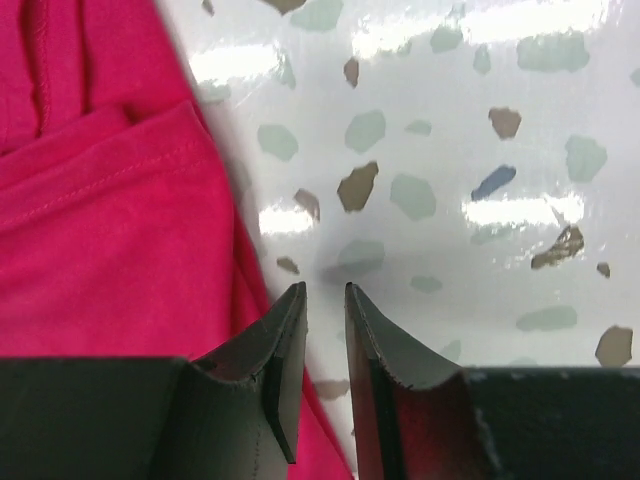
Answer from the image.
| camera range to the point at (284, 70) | 5.2 inches. |
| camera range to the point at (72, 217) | 6.3 inches. |
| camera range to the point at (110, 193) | 6.0 inches. |
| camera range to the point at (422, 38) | 4.7 inches. |
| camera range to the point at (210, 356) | 3.2 inches. |
